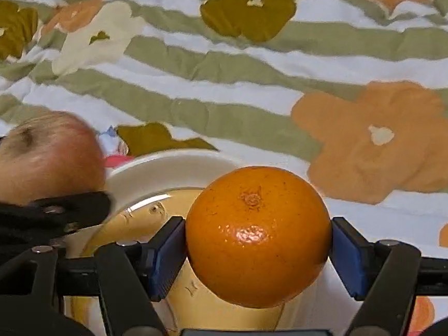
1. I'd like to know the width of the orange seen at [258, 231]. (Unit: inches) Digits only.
1.9
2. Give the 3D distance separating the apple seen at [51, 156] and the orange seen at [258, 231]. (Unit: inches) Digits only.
4.6
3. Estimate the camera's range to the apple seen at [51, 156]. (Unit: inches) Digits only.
6.8
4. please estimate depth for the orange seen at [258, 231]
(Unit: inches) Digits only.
4.7
